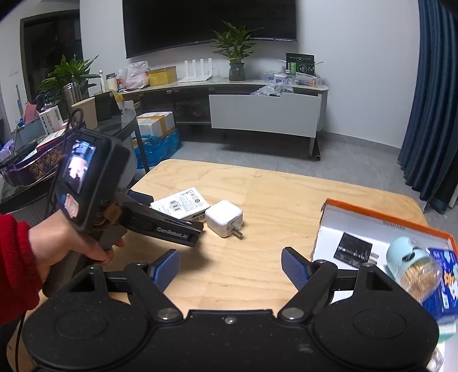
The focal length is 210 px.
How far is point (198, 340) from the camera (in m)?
0.046
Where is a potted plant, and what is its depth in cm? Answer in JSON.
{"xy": [236, 45], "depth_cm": 98.3}
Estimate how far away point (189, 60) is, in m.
1.269
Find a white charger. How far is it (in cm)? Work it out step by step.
Position in the image: (225, 217)
Opposite edges: (223, 237), (224, 200)
Size in pixels = sqrt((224 - 223)**2 + (237 - 200)**2) = 37 px
Physical size ~ 5.1 cm
Depth = focal length * physical size / size in pixels = 210 * 5.1 / 37 = 28.9 cm
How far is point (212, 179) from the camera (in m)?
0.388
